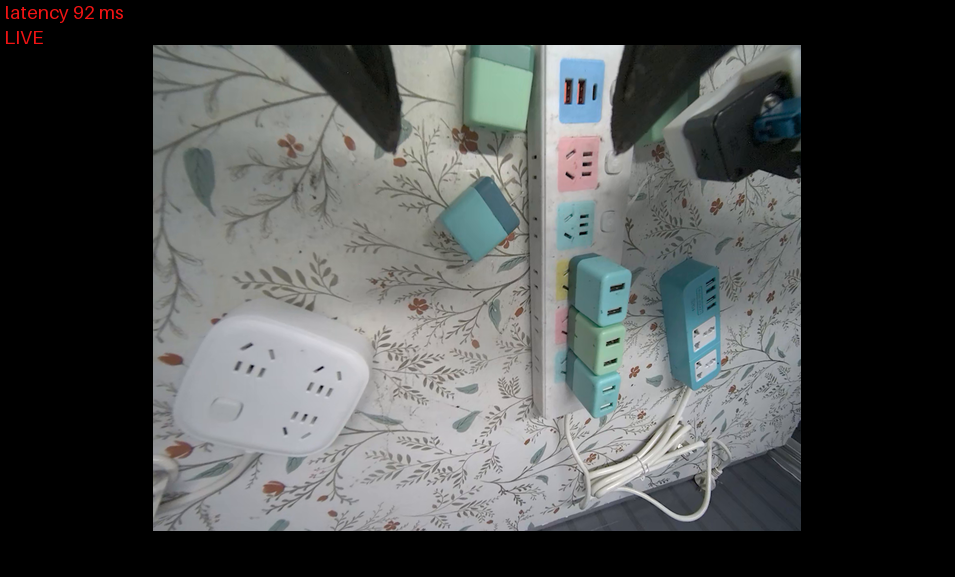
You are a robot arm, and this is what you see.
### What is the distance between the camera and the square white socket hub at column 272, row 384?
20.0 centimeters

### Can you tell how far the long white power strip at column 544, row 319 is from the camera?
23.6 centimeters

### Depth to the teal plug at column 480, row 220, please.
19.9 centimeters

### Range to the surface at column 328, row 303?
22.1 centimeters

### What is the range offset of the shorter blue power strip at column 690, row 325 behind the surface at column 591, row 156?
8.4 centimeters

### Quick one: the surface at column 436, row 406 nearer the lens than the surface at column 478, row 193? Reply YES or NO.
NO

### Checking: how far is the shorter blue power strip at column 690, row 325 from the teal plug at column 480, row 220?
26.2 centimeters

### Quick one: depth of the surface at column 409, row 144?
19.8 centimeters

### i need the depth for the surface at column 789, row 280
34.7 centimeters

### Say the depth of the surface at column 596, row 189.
20.7 centimeters

